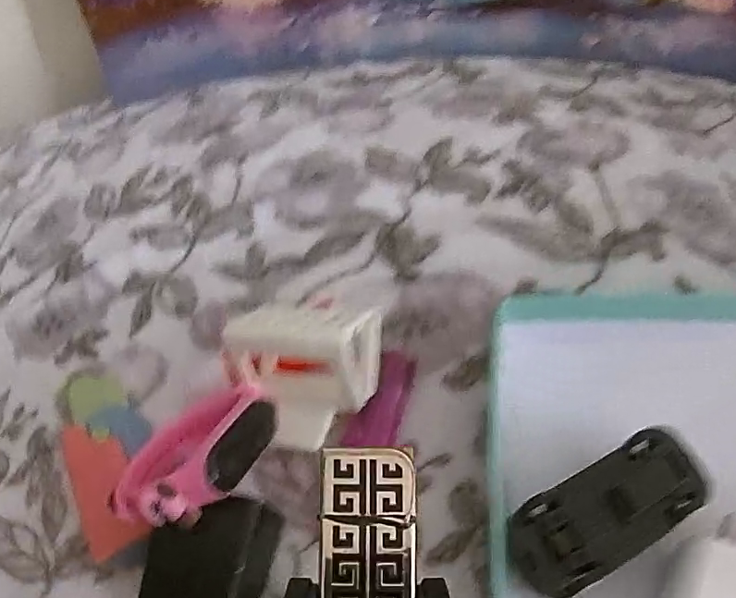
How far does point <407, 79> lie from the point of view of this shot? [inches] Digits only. 15.8
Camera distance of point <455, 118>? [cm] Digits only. 35.6
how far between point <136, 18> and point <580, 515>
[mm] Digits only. 490
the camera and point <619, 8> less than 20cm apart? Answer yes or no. no
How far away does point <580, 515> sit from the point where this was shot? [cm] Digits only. 16.2
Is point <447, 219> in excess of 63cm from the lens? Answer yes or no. no
